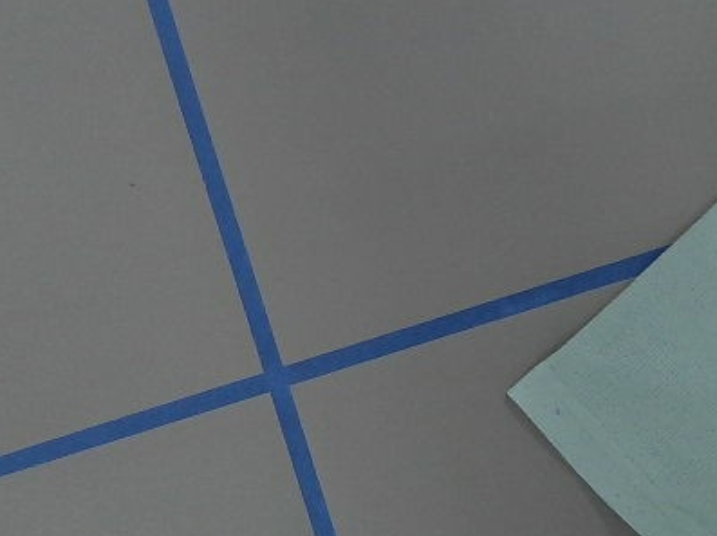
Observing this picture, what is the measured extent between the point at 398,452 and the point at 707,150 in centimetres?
21.3

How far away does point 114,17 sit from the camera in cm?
42.0

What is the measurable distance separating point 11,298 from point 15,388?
0.148ft

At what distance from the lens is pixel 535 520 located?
0.413 meters

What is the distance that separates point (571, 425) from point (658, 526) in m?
0.065

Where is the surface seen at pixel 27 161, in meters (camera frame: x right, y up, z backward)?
(-0.165, 0.053, -0.420)

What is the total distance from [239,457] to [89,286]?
4.46 inches

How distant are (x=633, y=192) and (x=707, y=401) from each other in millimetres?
109

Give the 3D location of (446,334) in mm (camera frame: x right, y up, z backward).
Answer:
(44, -33, -415)

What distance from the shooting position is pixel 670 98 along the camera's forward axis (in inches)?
16.38

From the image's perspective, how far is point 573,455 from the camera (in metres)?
0.411

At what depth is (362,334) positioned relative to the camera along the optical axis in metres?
0.416

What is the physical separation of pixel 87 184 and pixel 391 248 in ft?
0.505

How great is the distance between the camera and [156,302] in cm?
41.8

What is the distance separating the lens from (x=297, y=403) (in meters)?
0.415

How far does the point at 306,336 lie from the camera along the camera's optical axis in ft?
1.365

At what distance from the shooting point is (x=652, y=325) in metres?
0.412

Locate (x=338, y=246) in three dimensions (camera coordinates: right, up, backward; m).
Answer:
(-0.010, 0.011, -0.417)
